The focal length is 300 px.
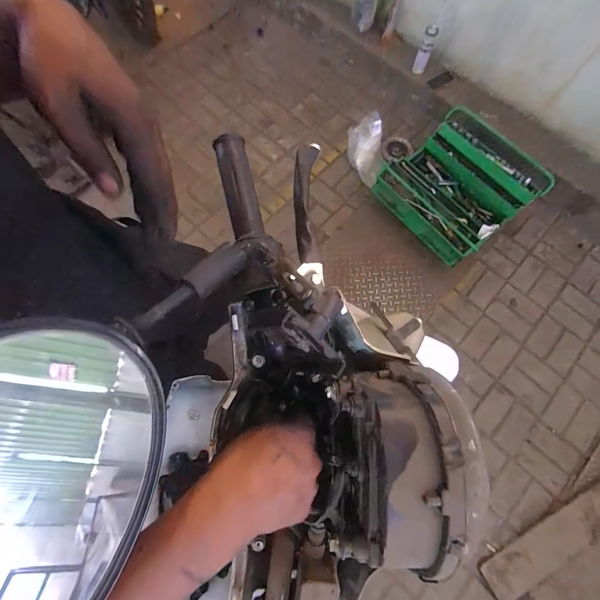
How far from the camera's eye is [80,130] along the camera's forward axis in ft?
0.72

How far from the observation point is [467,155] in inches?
61.69

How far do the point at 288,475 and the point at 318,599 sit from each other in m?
0.14

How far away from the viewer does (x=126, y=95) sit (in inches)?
8.63

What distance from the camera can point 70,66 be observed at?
0.20 meters

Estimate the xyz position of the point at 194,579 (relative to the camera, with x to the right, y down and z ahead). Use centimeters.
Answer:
(-7.2, 19.3, 20.5)

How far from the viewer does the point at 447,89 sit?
5.758 feet

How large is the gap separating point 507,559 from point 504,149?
5.756ft

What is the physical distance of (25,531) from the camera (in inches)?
19.33

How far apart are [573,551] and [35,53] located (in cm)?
193.5

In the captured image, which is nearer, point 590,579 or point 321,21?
point 590,579

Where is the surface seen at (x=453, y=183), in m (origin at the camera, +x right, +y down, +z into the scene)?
(0.795, -0.599, 1.598)

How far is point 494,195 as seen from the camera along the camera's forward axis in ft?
4.95

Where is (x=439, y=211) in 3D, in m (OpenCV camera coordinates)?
(0.636, -0.403, 1.406)

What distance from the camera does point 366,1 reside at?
1706 millimetres

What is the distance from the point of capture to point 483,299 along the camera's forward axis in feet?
4.84

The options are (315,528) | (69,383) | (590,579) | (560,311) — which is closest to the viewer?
(315,528)

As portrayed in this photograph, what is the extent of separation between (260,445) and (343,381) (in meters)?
0.10

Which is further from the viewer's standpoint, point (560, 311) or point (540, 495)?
point (560, 311)

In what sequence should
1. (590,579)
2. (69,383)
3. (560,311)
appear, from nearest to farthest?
(69,383) < (590,579) < (560,311)

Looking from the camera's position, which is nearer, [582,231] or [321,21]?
[582,231]

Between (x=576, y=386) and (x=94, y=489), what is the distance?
6.032ft
